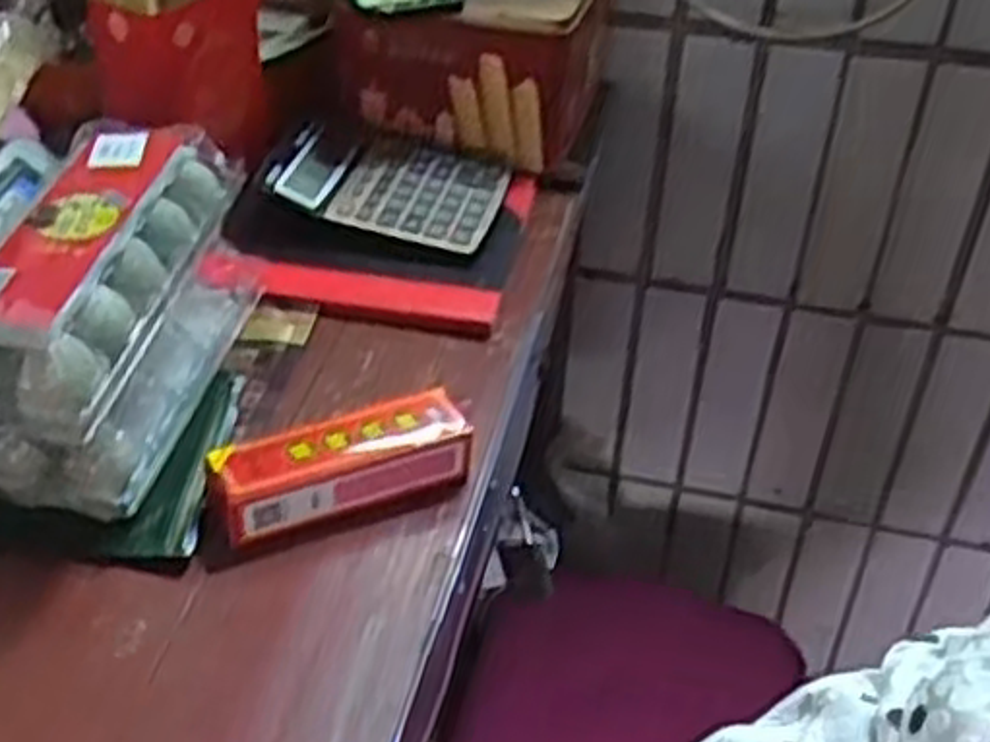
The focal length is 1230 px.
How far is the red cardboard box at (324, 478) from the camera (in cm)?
63.8
